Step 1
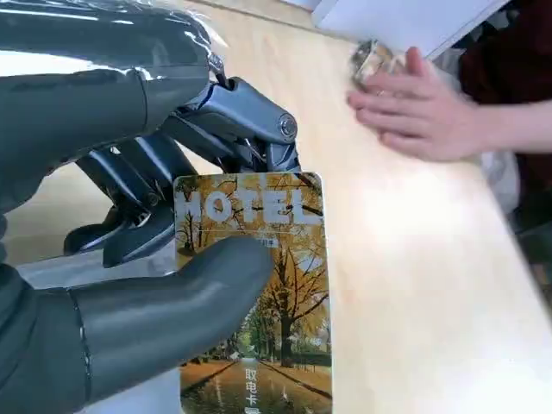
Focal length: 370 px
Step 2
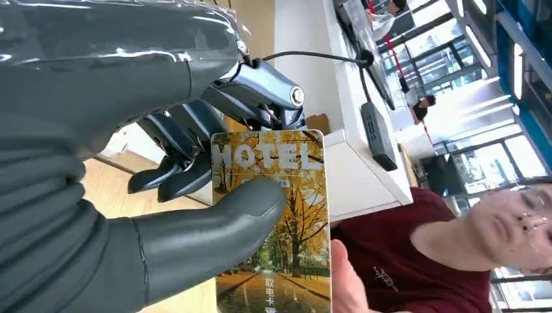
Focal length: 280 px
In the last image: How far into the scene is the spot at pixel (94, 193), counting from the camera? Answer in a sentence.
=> The range from the camera to the spot at pixel (94, 193) is 0.301 meters.
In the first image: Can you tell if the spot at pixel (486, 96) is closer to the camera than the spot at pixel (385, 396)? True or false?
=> false
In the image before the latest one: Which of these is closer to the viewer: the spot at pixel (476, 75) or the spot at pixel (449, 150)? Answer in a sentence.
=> Depth-wise, of the spot at pixel (476, 75) and the spot at pixel (449, 150), the nearer is the spot at pixel (449, 150).
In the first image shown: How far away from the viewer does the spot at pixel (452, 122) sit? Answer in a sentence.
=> The spot at pixel (452, 122) is at a depth of 0.397 meters.
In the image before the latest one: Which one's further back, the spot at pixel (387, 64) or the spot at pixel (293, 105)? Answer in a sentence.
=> Measured from the camera, the farther of the spot at pixel (387, 64) and the spot at pixel (293, 105) is the spot at pixel (387, 64).
